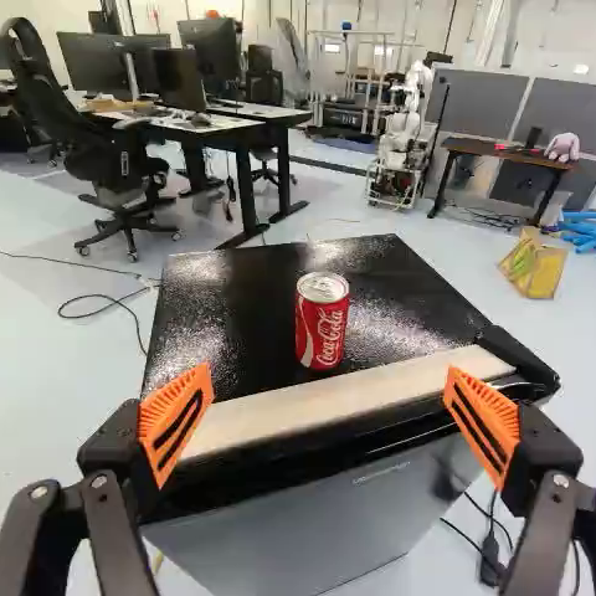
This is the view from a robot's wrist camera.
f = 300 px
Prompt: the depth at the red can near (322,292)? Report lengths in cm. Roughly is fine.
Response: 30 cm

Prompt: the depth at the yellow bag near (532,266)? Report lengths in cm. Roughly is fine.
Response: 193 cm

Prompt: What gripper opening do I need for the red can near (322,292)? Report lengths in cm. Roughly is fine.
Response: 5 cm

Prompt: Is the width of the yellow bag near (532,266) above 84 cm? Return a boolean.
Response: false

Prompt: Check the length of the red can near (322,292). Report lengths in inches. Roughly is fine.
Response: 4 in

